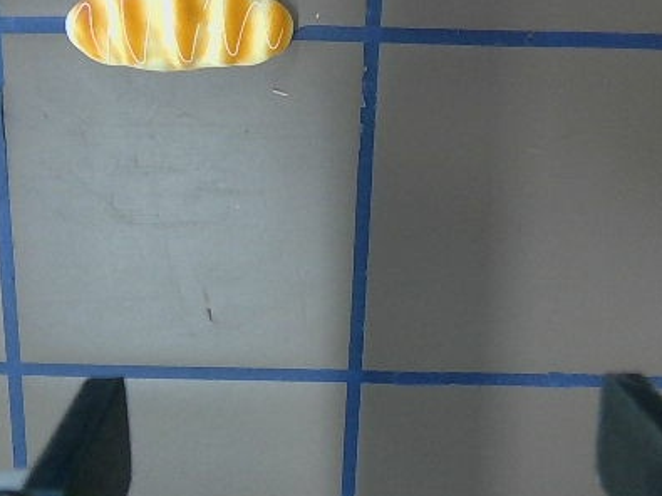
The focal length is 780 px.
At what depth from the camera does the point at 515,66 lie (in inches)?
19.56

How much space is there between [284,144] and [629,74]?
0.23 meters

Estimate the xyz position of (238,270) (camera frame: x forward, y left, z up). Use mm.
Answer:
(534, 63, -15)

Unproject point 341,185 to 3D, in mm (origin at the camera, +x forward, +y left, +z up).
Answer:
(518, -7, 42)

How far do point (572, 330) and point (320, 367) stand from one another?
0.581 ft

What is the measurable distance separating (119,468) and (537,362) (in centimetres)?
46.5

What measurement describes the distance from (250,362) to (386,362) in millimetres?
95

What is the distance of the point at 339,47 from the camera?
489mm

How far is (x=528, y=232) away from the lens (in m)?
0.53

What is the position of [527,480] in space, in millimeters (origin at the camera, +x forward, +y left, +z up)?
(593, -144, -170)

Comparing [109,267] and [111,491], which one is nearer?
[111,491]

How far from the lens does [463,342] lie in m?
0.56

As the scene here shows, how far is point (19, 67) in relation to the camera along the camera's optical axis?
486mm

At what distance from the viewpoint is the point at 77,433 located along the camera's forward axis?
12.0cm

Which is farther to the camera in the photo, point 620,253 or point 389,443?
point 389,443

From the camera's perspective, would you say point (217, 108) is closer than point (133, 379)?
Yes

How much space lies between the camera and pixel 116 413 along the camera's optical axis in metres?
0.14

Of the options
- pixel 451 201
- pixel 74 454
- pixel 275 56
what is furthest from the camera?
pixel 451 201

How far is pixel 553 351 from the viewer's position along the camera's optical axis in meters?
0.56

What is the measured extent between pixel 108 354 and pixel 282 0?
0.885ft

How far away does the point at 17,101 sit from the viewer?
0.49 meters

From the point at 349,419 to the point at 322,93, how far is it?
235 mm

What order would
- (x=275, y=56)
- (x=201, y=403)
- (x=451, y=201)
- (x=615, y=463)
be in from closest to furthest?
(x=615, y=463)
(x=275, y=56)
(x=451, y=201)
(x=201, y=403)
